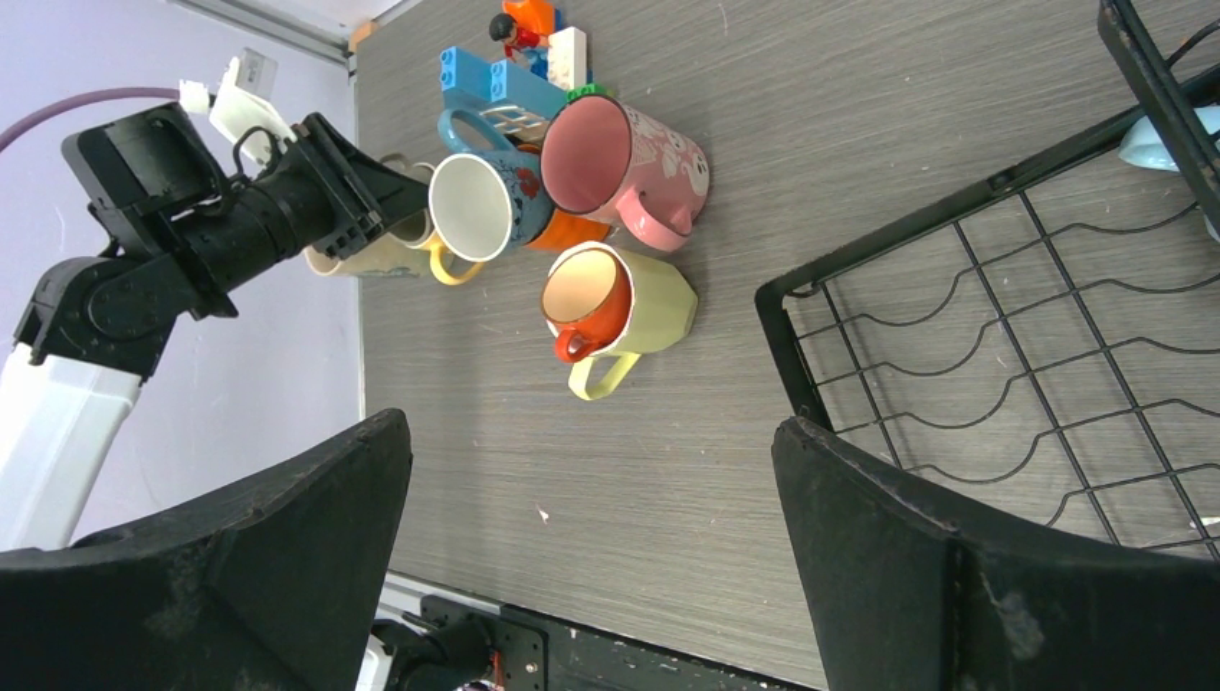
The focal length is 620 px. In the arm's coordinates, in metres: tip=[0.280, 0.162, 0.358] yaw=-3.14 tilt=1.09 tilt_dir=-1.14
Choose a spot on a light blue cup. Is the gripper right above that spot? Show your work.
Light blue cup: at (1141, 150)
Where the gripper would land: (906, 405)
Offset right in the image ≈ 0.121 m
Offset up in the image ≈ 0.128 m
Image right, in the arm's axes = (cos(yaw), sin(yaw)) = (cos(-3.14), sin(-3.14)) = (-1.000, -0.002)
Image up, in the arm's axes = (-sin(yaw), cos(yaw)) = (0.002, -1.000)
Move = offset right * image right + offset up * image up = 0.121 * (-1.000, -0.002) + 0.128 * (0.002, -1.000) = (-0.121, -0.128) m
Target = tip + move = (0.280, 0.162) + (-0.121, -0.128) = (0.159, 0.034) m
Distance to move = sqrt((-0.121)^2 + (-0.128)^2) = 0.176 m
Lined up (within 0.02 m)? 0.176 >= 0.02, so no
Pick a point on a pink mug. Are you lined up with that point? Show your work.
Pink mug: at (625, 169)
Where the gripper would land: (906, 405)
Offset right in the image ≈ -0.147 m
Offset up in the image ≈ 0.159 m
Image right, in the arm's axes = (cos(yaw), sin(yaw)) = (cos(-3.14), sin(-3.14)) = (-1.000, -0.002)
Image up, in the arm's axes = (-sin(yaw), cos(yaw)) = (0.002, -1.000)
Move = offset right * image right + offset up * image up = -0.147 * (-1.000, -0.002) + 0.159 * (0.002, -1.000) = (0.147, -0.159) m
Target = tip + move = (0.280, 0.162) + (0.147, -0.159) = (0.427, 0.003) m
Distance to move = sqrt(0.147^2 + (-0.159)^2) = 0.217 m
Lined up (within 0.02 m)? 0.217 >= 0.02, so no
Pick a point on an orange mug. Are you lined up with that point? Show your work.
Orange mug: at (586, 288)
Where the gripper would land: (906, 405)
Offset right in the image ≈ -0.184 m
Offset up in the image ≈ 0.081 m
Image right, in the arm's axes = (cos(yaw), sin(yaw)) = (cos(-3.14), sin(-3.14)) = (-1.000, -0.002)
Image up, in the arm's axes = (-sin(yaw), cos(yaw)) = (0.002, -1.000)
Move = offset right * image right + offset up * image up = -0.184 * (-1.000, -0.002) + 0.081 * (0.002, -1.000) = (0.184, -0.081) m
Target = tip + move = (0.280, 0.162) + (0.184, -0.081) = (0.464, 0.081) m
Distance to move = sqrt(0.184^2 + (-0.081)^2) = 0.201 m
Lined up (within 0.02 m)? 0.201 >= 0.02, so no
